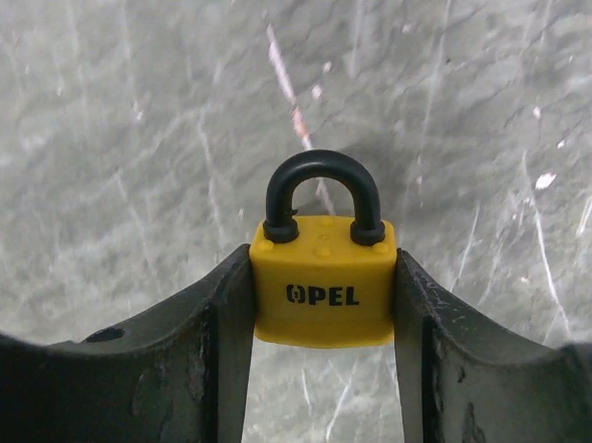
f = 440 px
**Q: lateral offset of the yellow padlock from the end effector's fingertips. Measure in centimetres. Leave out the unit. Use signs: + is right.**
-0.1

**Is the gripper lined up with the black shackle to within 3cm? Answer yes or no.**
no

